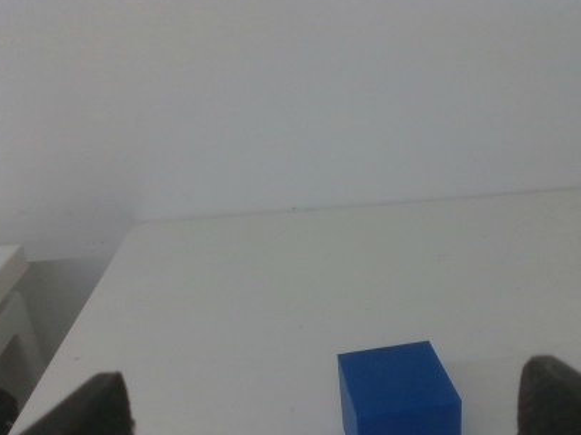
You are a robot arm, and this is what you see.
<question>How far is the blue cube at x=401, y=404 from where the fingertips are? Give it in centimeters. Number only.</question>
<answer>18.4</answer>
